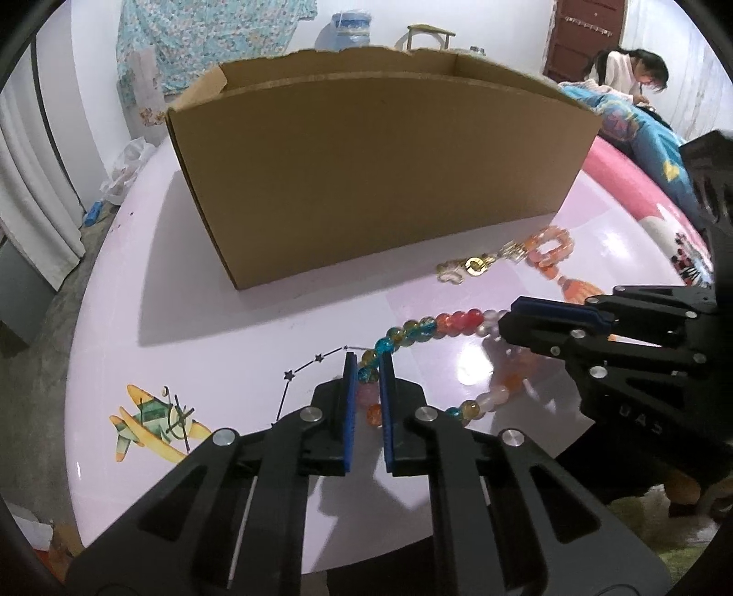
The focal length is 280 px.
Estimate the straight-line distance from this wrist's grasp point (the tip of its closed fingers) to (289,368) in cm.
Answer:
4.2

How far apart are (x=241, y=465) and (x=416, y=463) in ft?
0.157

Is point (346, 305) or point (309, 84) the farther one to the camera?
point (346, 305)

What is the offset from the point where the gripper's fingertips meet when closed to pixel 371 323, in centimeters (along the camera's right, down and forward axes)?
(0.1, -1.7, 2.7)

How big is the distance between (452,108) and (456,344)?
0.410 ft

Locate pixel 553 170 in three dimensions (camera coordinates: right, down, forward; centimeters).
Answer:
(15.0, -10.0, 17.9)

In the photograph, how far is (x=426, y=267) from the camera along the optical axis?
0.183 metres

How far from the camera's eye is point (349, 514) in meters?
0.098

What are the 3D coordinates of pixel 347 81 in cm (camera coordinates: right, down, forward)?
(-0.9, -8.3, 8.9)

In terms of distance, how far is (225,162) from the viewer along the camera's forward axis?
0.100 m

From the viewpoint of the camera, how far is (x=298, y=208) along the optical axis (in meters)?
0.136

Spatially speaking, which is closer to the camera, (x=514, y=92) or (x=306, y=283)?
(x=514, y=92)

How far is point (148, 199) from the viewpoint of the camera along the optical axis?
0.227 meters

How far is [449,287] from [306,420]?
0.126 m

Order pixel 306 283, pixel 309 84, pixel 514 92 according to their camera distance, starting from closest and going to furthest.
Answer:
pixel 309 84 → pixel 514 92 → pixel 306 283

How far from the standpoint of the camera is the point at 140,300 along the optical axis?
0.510ft

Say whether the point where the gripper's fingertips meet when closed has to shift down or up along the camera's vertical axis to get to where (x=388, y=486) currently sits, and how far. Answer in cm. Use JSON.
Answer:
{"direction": "down", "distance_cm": 5.4}

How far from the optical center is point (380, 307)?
0.164m

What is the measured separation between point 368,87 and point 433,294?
12.1cm

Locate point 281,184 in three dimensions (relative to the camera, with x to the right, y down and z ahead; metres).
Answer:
(-0.041, -0.050, 0.121)

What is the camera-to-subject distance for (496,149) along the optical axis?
0.145m

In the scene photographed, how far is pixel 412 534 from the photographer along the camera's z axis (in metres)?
0.093

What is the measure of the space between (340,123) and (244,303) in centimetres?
11.6

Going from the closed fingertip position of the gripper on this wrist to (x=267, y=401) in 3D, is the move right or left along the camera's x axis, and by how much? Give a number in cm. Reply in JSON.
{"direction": "left", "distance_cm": 5.1}

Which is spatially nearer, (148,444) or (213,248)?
(148,444)

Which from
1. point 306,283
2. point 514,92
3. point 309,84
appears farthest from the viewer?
point 306,283
